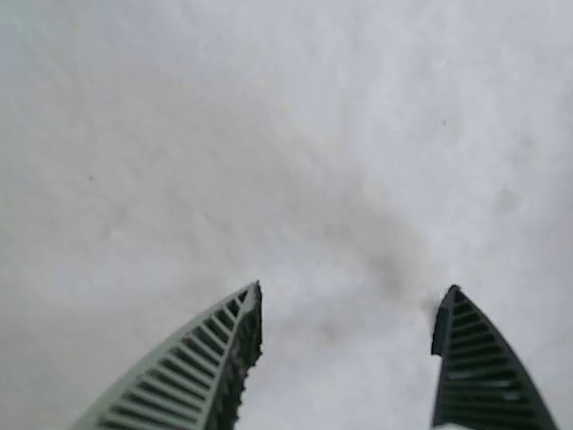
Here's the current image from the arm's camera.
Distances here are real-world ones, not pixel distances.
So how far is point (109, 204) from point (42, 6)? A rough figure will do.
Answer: ~5cm.
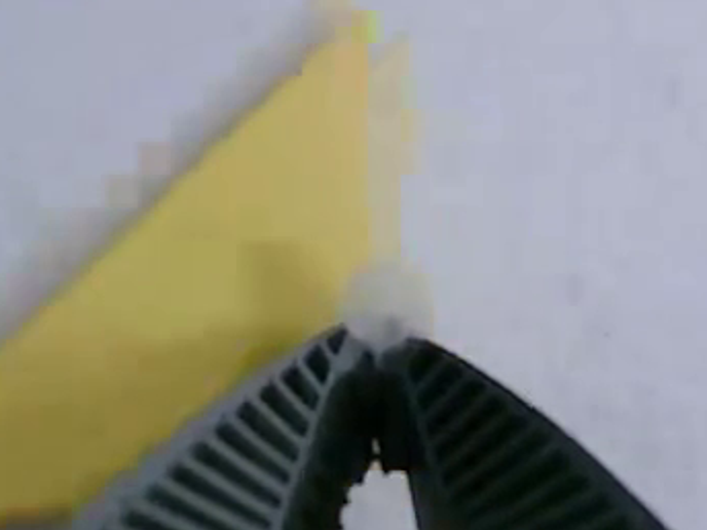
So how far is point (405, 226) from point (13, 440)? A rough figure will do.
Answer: ~6cm.
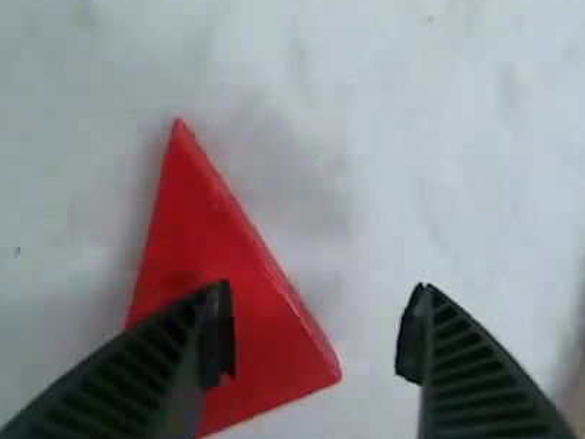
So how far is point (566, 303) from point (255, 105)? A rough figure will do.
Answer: ~9cm.
